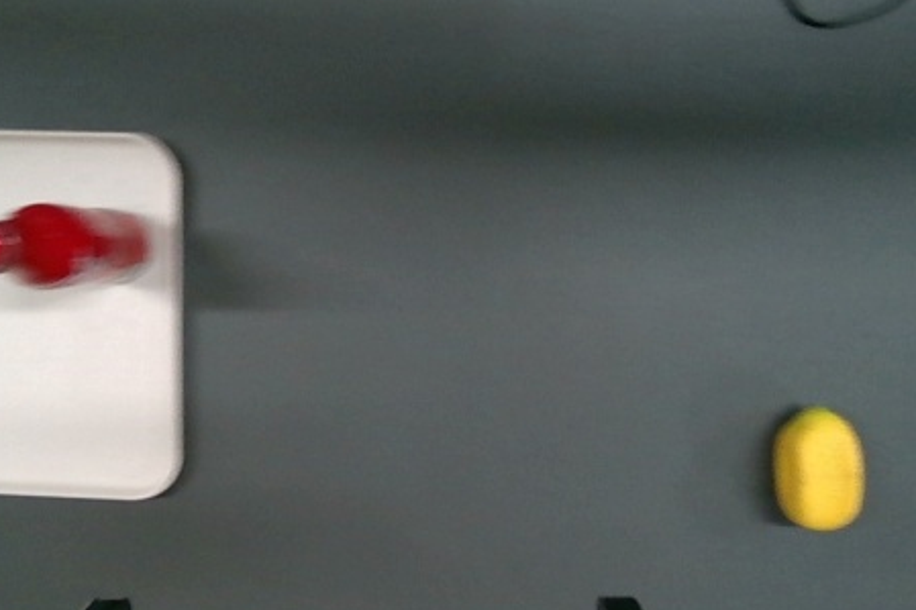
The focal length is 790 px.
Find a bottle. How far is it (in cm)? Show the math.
Position in the image: (49, 245)
Endpoints: (41, 205), (41, 286)
Size in pixels = 286 − 205 = 81 px
True size ≈ 4.7 cm
Distance = focal length × true size / size in pixels = 790 × 4.7 / 81 = 45.8 cm
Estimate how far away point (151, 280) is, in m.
0.567
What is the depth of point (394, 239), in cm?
55.9
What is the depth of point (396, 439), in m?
0.579
